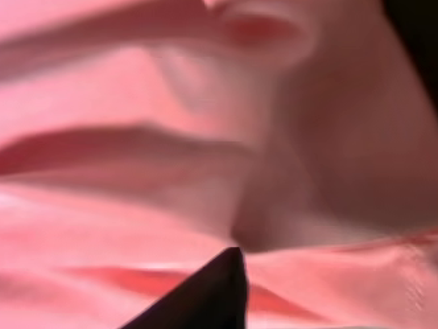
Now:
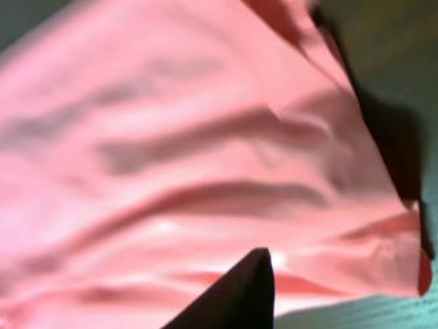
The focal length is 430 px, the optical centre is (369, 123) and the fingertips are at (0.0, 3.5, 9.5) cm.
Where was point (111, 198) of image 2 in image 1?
out of view
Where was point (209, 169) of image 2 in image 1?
[81, 104]
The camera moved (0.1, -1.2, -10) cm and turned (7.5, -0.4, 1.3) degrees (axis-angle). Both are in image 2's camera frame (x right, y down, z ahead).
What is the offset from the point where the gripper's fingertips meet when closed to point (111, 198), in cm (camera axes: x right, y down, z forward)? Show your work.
Match in image 1: out of view, so can't triangulate
Depth ≈ 26.9 cm
Right of the camera ≈ -16.3 cm
Down from the camera ≈ 4.7 cm
Offset = (right, down, depth) - fingertips = (-16.3, 4.7, 26.9) - (0.0, 3.5, 9.5) = (-16.3, 1.2, 17.4) cm
Between the fingers? no
